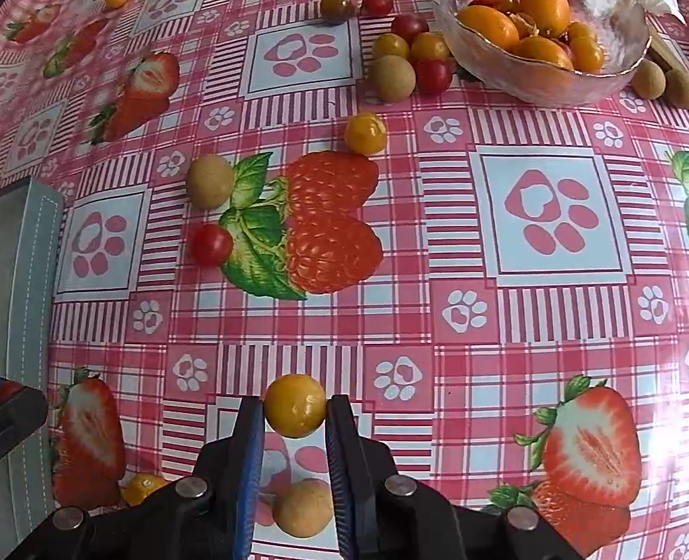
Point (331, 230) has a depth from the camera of 19.1 cm.
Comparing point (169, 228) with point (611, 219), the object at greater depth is point (169, 228).
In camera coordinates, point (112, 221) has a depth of 21.8 cm.
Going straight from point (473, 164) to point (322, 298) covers 9.9 cm.
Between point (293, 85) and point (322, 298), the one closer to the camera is point (322, 298).
